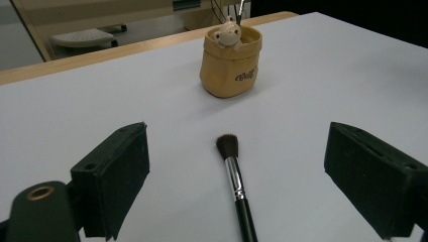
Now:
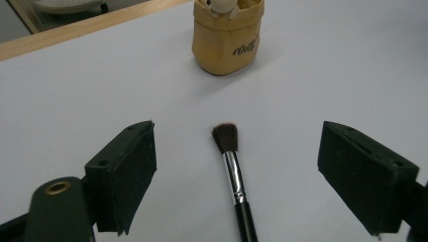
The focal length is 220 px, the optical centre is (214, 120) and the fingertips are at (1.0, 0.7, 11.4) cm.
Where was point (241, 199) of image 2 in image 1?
[242, 196]
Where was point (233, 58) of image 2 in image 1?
[235, 83]
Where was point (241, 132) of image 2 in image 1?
[242, 142]
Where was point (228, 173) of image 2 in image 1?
[229, 176]
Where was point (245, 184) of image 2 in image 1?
[245, 184]
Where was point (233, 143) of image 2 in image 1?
[235, 150]
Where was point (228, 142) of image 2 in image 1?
[230, 149]
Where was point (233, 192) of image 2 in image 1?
[234, 190]
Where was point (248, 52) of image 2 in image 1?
[248, 79]
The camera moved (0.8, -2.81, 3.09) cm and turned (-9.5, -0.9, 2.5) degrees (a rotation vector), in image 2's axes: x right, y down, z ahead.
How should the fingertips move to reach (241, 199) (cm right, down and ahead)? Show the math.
Same point in image 1: (242, 196)
Lens distortion: small
Corrected for the turn = (242, 196) rotated by (9.5, 0.9, -2.5) degrees = (247, 156)
Parallax in y = 156 - 199 = -43 px
Pixels from centre = 156 - 120 = 36 px
Depth = (focal length * move down - pixels from centre * move ahead) / parallax = (220 * (-2.81) - 36 * 3.09) / (-43) = (-618.2 - 111.24) / (-43) = -729.44 / (-43) = 17.0 cm
Right of the camera = (x - centre x) * depth / focal length = (241 - 214) * 17.0 / 220 = 2.1 cm
Down from the camera = (y - centre y) * depth / focal length = (199 - 120) * 17.0 / 220 = 6.1 cm
From the fingertips = (right, down, depth) - fingertips = (2.1, 6.1, 17.0) - (1.0, 0.7, 11.4) = (1.1, 5.4, 5.6) cm
Between the fingers? no
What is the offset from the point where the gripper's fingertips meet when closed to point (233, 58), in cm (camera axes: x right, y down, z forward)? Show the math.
Same point in image 1: (235, 83)
Lens distortion: small
Corrected for the turn = (235, 83) rotated by (9.5, 0.9, -2.5) degrees = (237, 43)
Parallax in y = 43 - 58 = -15 px
Pixels from centre = 43 - 120 = -77 px
Depth = (focal length * move down - pixels from centre * move ahead) / parallax = (220 * (-2.81) - (-77) * 3.09) / (-15) = (-618.2 - (-237.93)) / (-15) = -380.27 / (-15) = 25.4 cm
Right of the camera = (x - centre x) * depth / focal length = (233 - 214) * 25.4 / 220 = 2.2 cm
Down from the camera = (y - centre y) * depth / focal length = (58 - 120) * 25.4 / 220 = -7.2 cm
From the fingertips = (right, down, depth) - fingertips = (2.2, -7.2, 25.4) - (1.0, 0.7, 11.4) = (1.2, -7.9, 14.0) cm
Between the fingers? no
